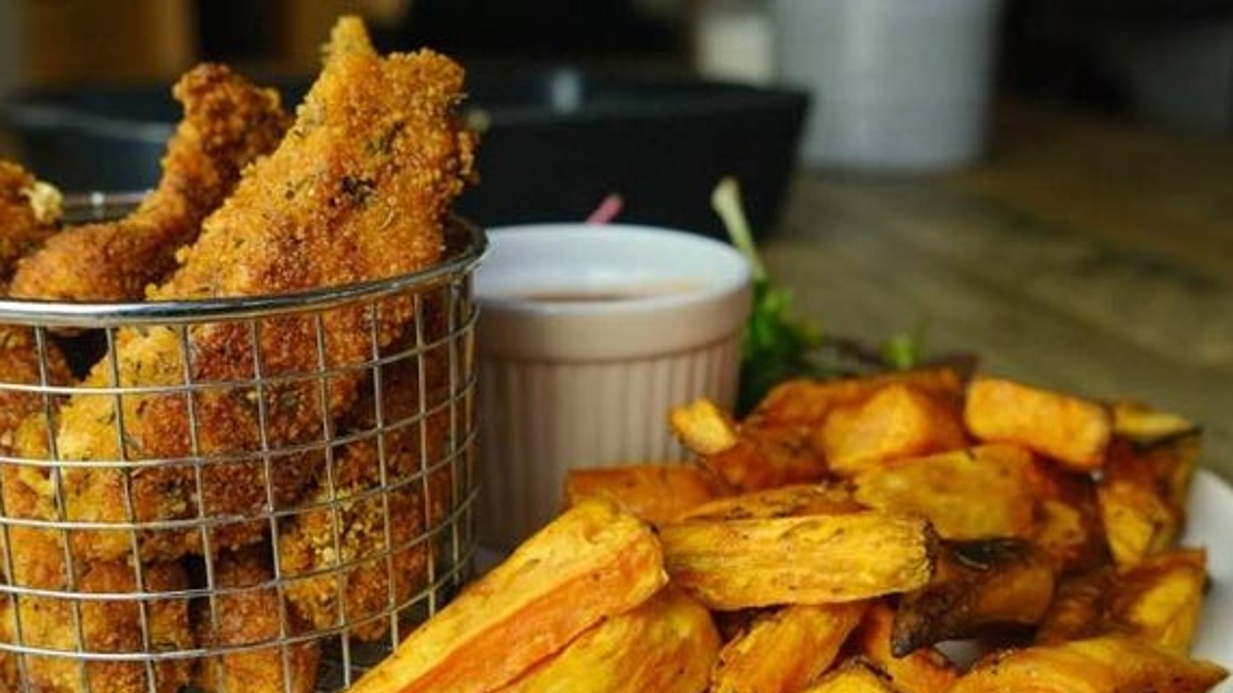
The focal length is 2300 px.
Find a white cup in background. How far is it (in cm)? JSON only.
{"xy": [594, 357], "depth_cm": 46.8}
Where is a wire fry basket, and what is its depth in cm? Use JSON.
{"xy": [160, 508], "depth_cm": 36.9}
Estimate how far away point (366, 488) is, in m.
0.38
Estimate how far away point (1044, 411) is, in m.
0.43
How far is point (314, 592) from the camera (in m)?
0.38
